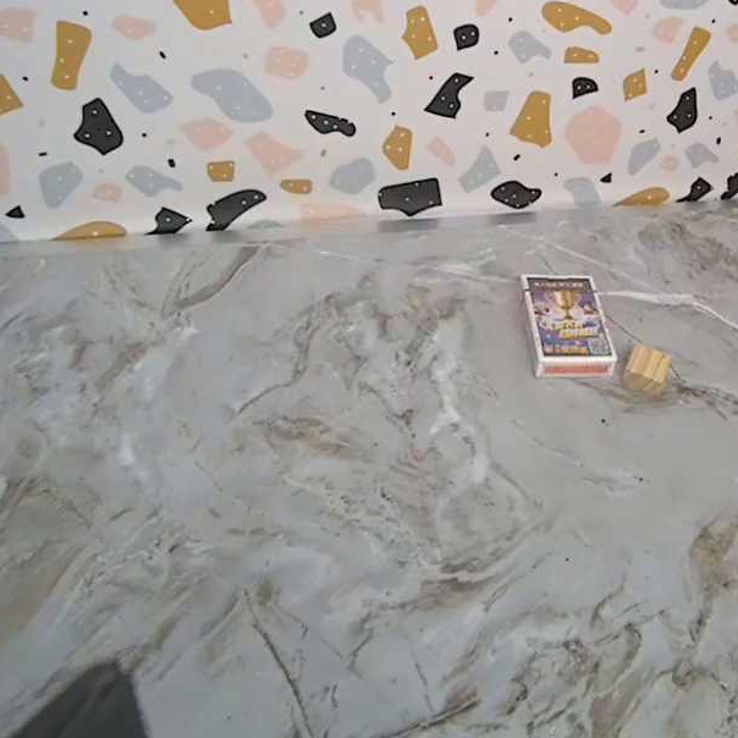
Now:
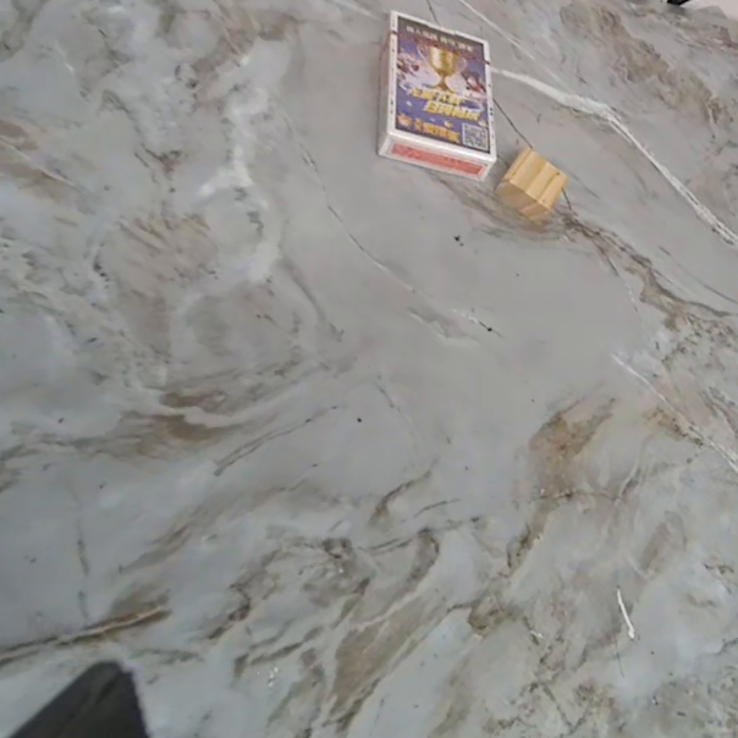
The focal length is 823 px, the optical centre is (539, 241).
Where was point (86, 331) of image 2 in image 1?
[387, 536]
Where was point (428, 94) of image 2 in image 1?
[559, 325]
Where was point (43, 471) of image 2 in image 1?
[386, 626]
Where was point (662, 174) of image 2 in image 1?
out of view
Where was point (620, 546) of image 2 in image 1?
out of view
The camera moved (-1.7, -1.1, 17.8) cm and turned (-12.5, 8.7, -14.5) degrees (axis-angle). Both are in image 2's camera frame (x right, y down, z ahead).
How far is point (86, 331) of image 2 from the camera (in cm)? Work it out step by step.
In image 1: (387, 536)
Lens distortion: small, but non-square pixels can throw off triangulation
Estimated depth: about 31.4 cm
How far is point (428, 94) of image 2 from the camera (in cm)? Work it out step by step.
In image 1: (559, 325)
Lens distortion: small, but non-square pixels can throw off triangulation
Estimated depth: about 43.9 cm
